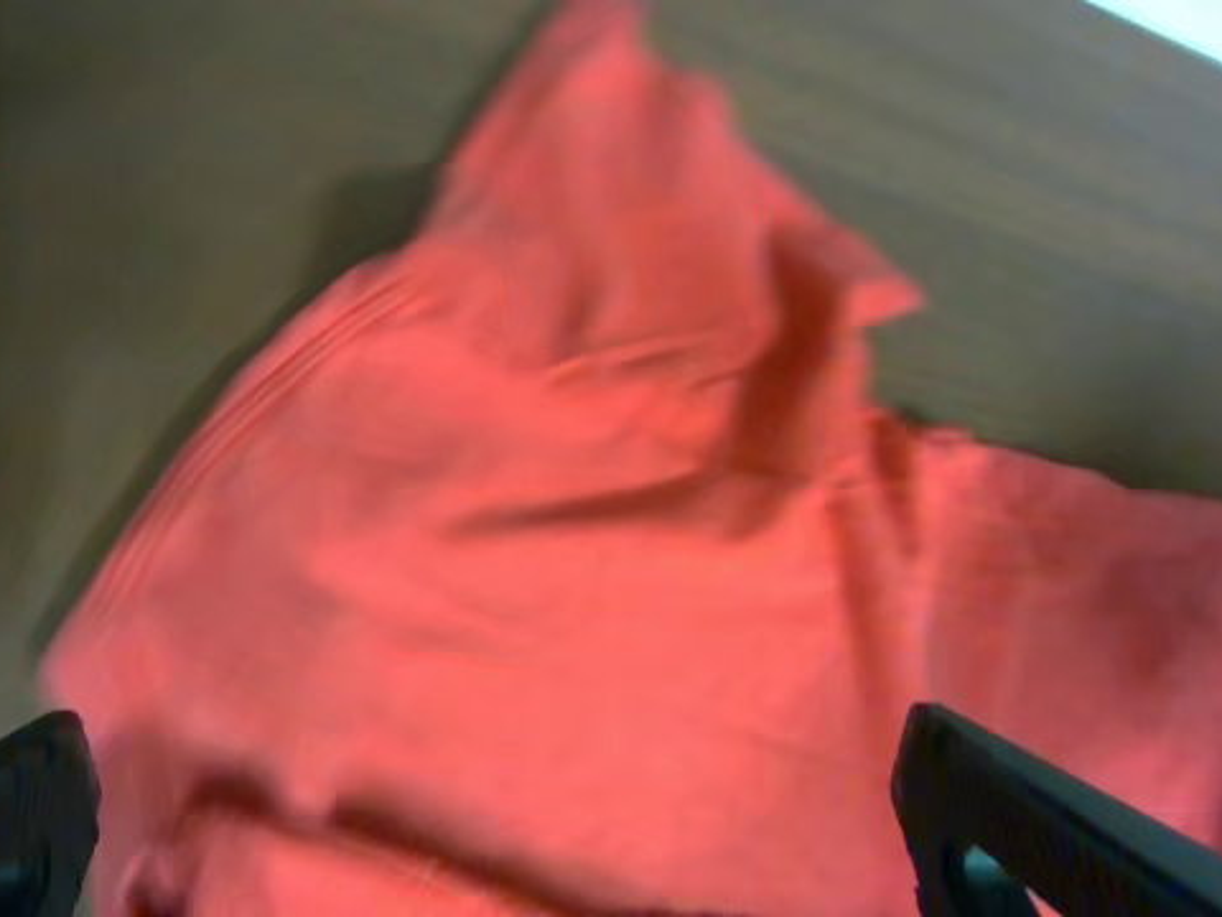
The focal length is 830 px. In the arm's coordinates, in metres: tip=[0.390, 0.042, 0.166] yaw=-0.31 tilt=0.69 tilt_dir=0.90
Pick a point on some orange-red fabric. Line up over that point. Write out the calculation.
Orange-red fabric: pixel (546, 584)
Where the gripper would land: (339, 662)
Offset right in the image ≈ 0.070 m
Offset up in the image ≈ 0.027 m
Image right, in the arm's axes = (cos(yaw), sin(yaw)) = (cos(-0.31), sin(-0.31)) = (0.952, -0.305)
Image up, in the arm's axes = (-sin(yaw), cos(yaw)) = (0.305, 0.952)
Move = offset right × image right + offset up × image up = 0.070 × (0.952, -0.305) + 0.027 × (0.305, 0.952) = (0.075, 0.004) m
Target = tip + move = (0.390, 0.042) + (0.075, 0.004) = (0.465, 0.046) m
Length of the move = √(0.075² + 0.004²) = 0.075 m
Already lined up (within 0.02 m)? 0.075 ≥ 0.02, so no
